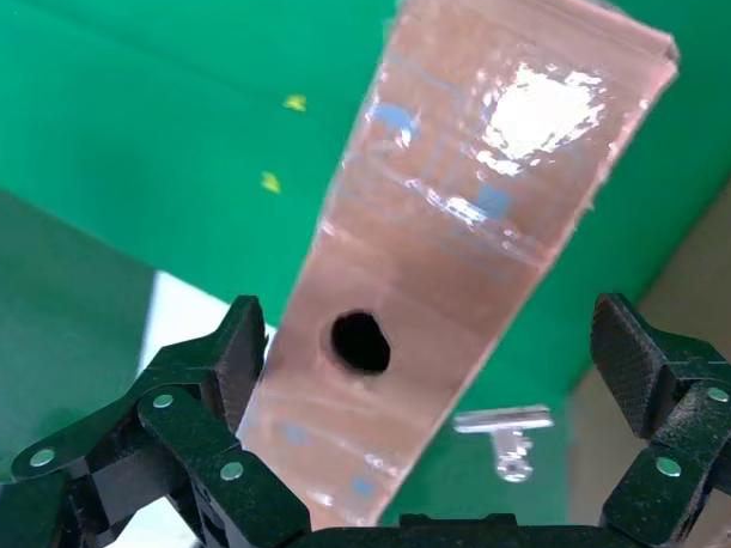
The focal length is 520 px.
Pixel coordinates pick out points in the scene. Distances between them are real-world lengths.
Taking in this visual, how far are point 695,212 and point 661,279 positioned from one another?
1.89 inches

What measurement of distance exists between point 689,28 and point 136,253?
0.451 meters

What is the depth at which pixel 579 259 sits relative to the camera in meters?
0.352

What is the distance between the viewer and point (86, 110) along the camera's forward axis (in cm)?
43.2

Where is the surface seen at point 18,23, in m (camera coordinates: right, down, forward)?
(-0.265, -0.192, 0.415)

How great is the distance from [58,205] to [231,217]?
18.2 cm

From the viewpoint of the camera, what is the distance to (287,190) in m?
0.401

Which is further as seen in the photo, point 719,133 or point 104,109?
point 104,109

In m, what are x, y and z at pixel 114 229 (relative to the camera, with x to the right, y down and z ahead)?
(-0.224, -0.040, 0.480)

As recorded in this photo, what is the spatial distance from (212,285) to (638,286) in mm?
344

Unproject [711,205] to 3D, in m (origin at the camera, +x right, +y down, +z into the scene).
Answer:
(0.213, -0.043, 0.308)

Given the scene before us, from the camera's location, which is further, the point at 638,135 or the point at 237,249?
the point at 237,249

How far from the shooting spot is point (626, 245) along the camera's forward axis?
0.337m

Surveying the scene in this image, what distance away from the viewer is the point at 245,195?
416mm

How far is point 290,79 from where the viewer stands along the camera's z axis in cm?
36.2

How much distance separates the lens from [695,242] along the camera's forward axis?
0.306 m

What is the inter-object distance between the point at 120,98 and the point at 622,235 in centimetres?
38.5

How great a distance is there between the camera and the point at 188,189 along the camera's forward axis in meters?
0.432

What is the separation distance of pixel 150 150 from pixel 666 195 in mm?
381

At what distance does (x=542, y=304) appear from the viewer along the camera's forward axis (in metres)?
0.377

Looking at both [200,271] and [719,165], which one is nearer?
[719,165]
